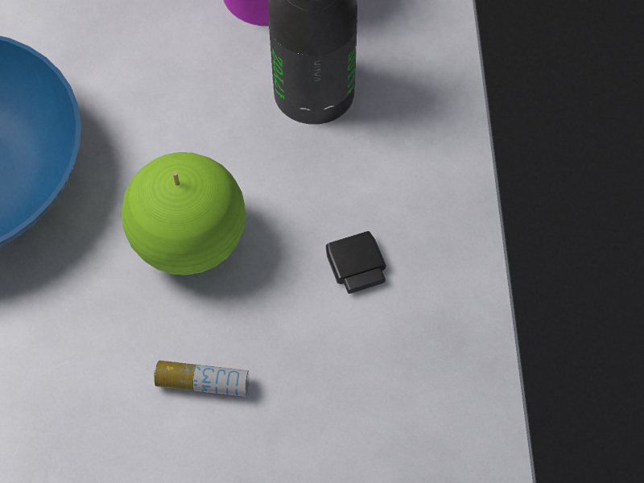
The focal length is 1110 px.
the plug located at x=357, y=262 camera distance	0.64 meters
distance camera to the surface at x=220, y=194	0.60 meters
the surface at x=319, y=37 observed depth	0.62 meters
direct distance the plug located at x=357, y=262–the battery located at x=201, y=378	0.11 meters
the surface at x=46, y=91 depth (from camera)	0.68 meters
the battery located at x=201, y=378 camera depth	0.60 meters
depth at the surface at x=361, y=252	0.64 meters
